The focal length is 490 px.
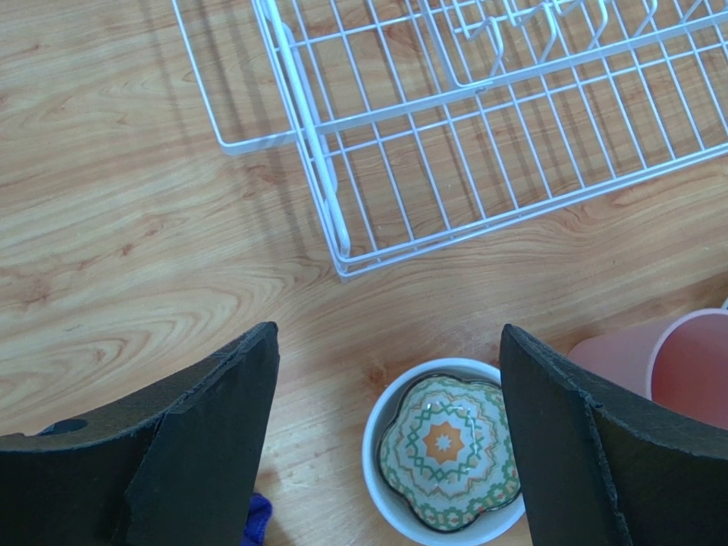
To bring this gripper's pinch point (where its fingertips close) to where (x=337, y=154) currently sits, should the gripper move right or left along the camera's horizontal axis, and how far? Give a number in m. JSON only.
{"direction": "left", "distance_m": 0.026}

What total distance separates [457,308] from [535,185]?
120 mm

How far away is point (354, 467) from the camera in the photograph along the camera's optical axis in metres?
0.358

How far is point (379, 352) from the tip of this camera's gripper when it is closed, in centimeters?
22.4

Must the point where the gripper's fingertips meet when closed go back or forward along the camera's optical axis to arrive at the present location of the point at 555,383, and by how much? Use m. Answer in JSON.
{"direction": "back", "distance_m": 0.053}

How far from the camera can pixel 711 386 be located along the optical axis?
0.291m

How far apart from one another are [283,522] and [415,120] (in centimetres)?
31.7

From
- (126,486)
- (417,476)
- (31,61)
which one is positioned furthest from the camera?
(31,61)

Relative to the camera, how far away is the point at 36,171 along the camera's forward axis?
376 millimetres

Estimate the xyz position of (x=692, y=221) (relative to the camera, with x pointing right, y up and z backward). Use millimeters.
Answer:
(277, 44, -397)

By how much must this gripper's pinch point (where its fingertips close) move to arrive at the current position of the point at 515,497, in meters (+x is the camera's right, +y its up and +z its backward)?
(0.091, -0.126, -0.164)

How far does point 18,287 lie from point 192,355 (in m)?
0.133

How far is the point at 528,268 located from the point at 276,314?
0.652ft

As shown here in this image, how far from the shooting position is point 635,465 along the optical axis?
0.064 meters

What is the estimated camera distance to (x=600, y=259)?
389 mm

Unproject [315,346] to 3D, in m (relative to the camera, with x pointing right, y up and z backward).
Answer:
(-0.035, -0.055, -0.368)

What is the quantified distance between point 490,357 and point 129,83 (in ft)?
1.148

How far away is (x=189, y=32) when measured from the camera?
39.8 centimetres

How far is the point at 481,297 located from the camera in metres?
0.379

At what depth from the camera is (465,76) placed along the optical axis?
396mm

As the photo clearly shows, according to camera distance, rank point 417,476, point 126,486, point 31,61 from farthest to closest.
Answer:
point 31,61
point 417,476
point 126,486

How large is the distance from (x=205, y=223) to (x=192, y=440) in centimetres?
31.2

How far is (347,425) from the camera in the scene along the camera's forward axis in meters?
0.361

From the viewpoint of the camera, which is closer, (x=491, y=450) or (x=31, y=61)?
(x=491, y=450)

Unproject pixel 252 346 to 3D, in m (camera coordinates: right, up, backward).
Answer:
(-0.027, -0.018, -0.122)

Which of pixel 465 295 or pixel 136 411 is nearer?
pixel 136 411

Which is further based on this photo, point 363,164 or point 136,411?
point 363,164
